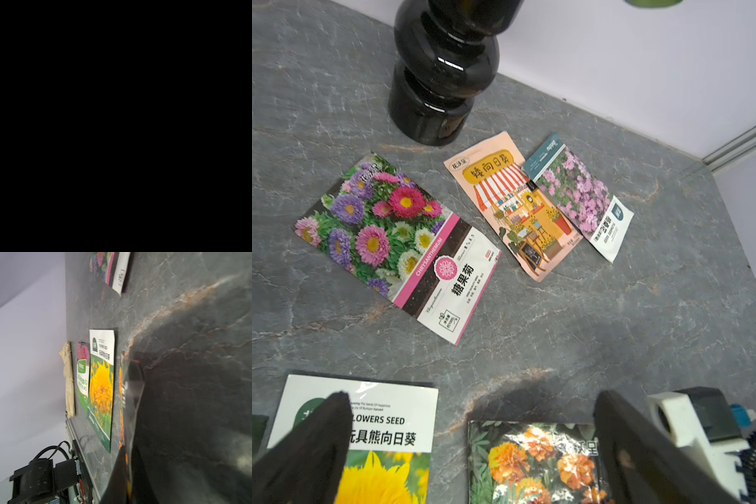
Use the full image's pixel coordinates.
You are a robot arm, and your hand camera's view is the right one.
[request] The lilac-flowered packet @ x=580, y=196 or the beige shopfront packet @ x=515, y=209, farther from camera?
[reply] The lilac-flowered packet.
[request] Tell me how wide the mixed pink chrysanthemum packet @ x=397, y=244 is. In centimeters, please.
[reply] Probably around 11 cm.
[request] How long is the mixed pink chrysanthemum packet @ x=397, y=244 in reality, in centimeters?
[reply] 17 cm.
